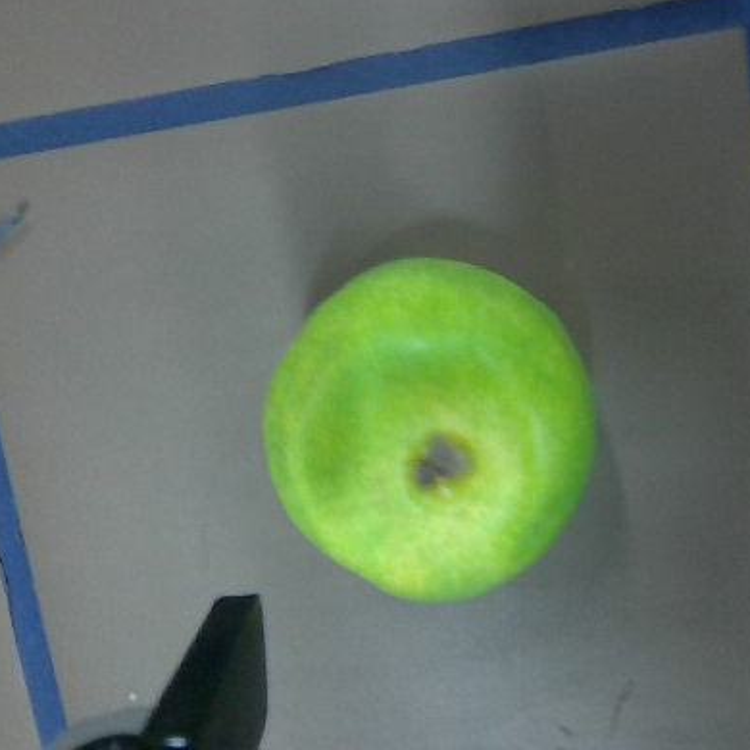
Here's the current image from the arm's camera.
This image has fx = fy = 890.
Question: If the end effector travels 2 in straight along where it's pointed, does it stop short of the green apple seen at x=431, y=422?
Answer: no

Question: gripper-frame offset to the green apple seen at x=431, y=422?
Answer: left: 1.9 cm, then up: 2.7 cm, then forward: 3.1 cm

